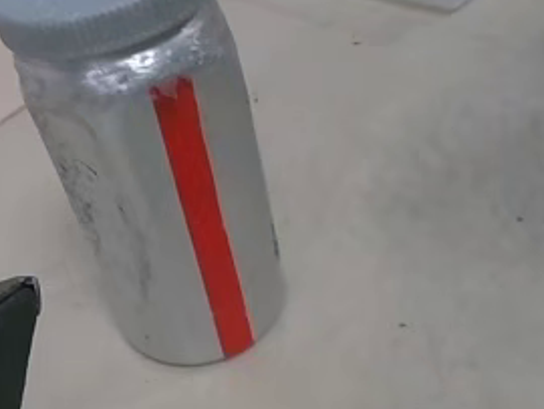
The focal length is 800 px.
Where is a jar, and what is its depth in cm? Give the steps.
Pixel: (160, 196)
Opposite edges: (61, 179), (251, 105)
Span in the image = √((251 − 61)² + (179 − 105)²) = 204 px
Physical span ≈ 4.8 cm
Distance from the camera = focal length × physical span / span in the image = 800 × 4.8 / 204 = 18.8 cm
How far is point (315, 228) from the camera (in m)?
0.259
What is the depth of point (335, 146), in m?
0.287
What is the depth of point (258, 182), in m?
0.200
